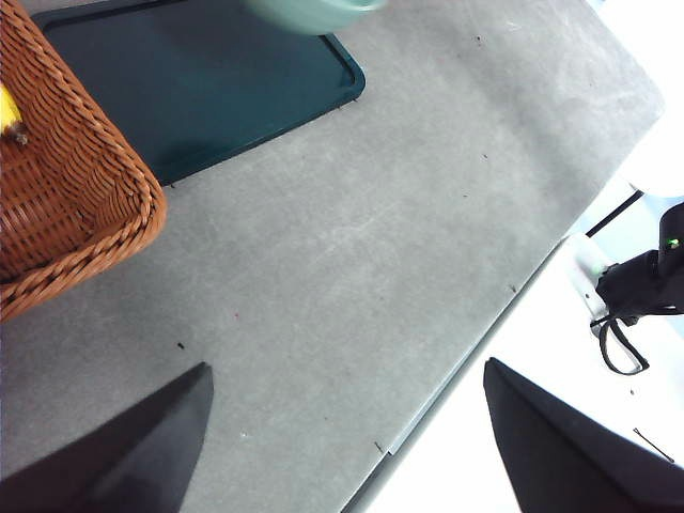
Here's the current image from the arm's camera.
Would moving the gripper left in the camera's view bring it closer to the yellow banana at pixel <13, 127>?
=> yes
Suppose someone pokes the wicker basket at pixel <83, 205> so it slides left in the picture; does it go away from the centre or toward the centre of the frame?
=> away from the centre
